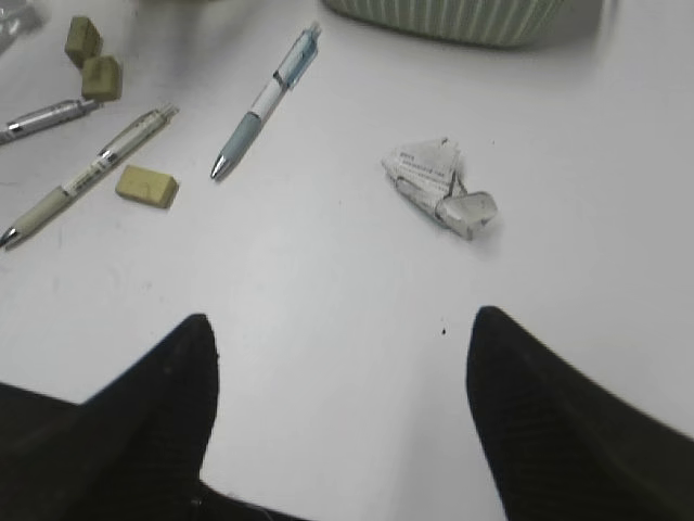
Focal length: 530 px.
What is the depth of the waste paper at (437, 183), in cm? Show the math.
True span ≈ 7.3 cm
Opposite edges: (411, 144), (473, 235)
Span in pixels = sqrt((473 - 411)^2 + (235 - 144)^2) = 110 px
Depth = focal length * true span / span in pixels = 530 * 7.3 / 110 = 35.2 cm
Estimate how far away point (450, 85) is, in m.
0.381
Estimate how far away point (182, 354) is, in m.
0.098
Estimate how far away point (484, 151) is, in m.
0.360
